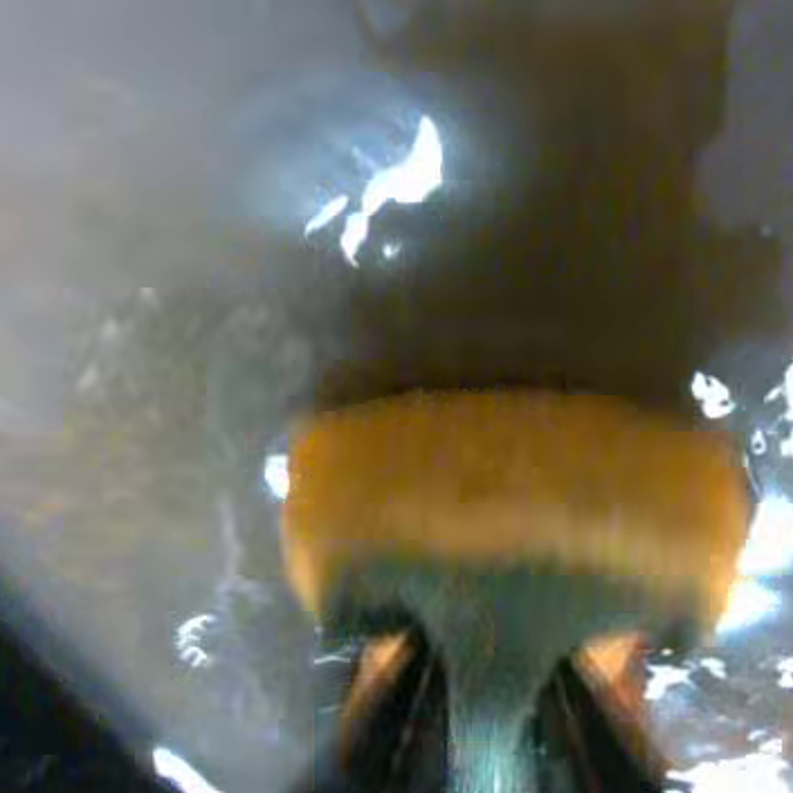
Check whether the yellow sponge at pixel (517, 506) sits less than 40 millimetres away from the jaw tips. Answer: Yep
